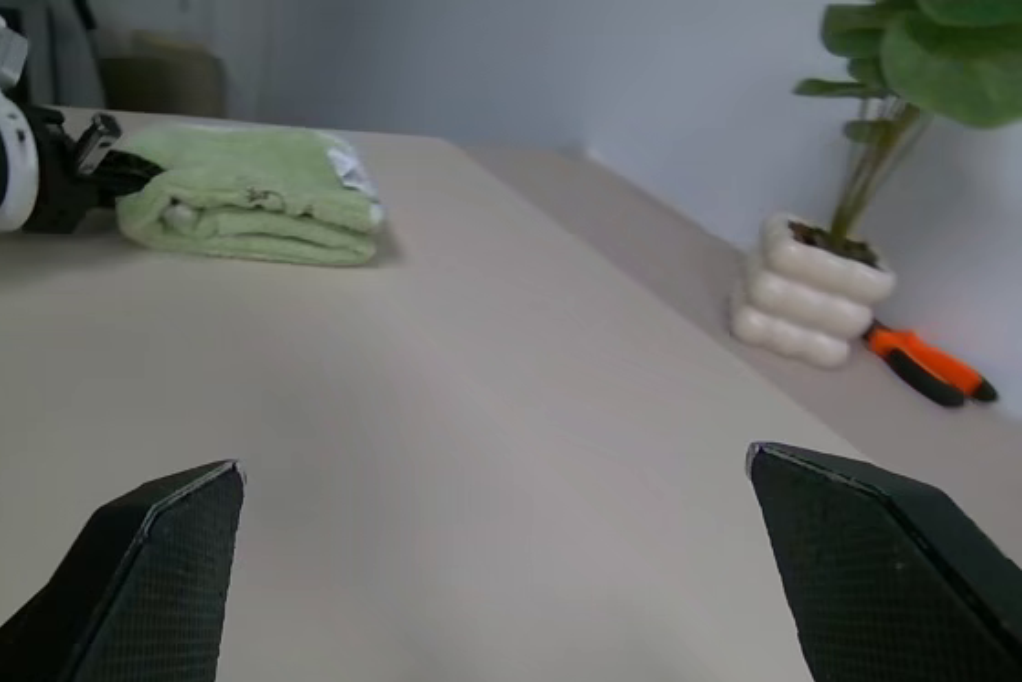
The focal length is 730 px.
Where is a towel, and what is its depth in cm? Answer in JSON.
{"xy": [247, 191], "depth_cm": 43.5}
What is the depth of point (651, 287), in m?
0.568
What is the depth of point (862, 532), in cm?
7.5
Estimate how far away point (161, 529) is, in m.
0.073
